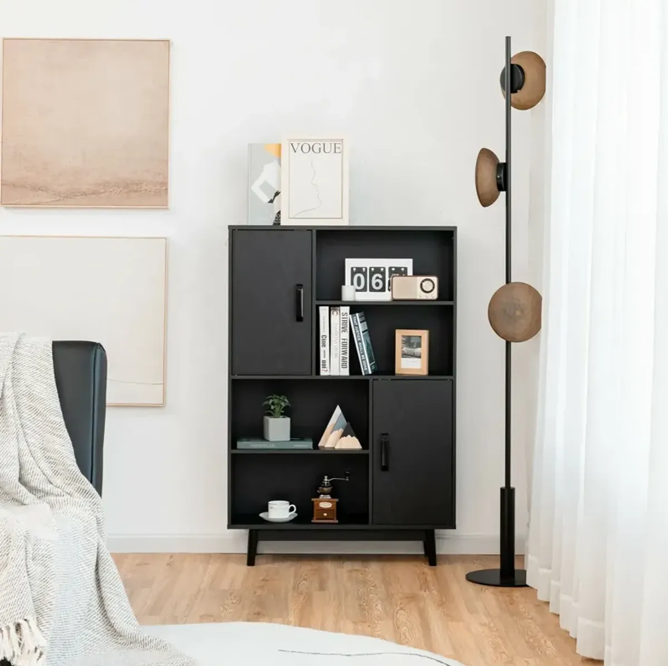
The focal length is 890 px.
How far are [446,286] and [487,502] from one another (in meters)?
0.96

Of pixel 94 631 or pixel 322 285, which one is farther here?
pixel 322 285

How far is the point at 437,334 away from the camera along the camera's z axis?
386 cm

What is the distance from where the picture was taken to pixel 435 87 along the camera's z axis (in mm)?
3879

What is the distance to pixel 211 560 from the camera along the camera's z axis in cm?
376

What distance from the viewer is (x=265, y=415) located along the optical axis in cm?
379

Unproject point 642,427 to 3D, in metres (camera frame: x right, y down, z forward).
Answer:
(0.77, 0.24, 2.24)

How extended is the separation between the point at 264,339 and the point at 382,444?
0.64 m

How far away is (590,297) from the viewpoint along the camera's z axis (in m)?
2.66

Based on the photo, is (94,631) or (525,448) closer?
(94,631)

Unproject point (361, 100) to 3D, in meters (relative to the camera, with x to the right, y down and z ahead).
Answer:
(0.12, -1.01, 3.88)

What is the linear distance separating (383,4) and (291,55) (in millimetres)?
457

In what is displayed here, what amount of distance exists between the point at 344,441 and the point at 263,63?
1.67 m

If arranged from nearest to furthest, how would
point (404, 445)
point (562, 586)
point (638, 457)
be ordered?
point (638, 457)
point (562, 586)
point (404, 445)

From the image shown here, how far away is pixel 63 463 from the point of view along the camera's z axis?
253 centimetres

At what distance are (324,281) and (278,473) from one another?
2.81ft

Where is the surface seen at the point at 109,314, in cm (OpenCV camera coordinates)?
(-97, -8, 385)

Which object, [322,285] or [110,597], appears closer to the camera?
[110,597]

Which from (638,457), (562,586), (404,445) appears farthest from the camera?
(404,445)

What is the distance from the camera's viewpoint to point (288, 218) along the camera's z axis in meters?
3.65

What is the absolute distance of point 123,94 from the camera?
3.86 meters

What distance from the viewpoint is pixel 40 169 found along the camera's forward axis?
3.85m

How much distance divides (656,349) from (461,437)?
192cm
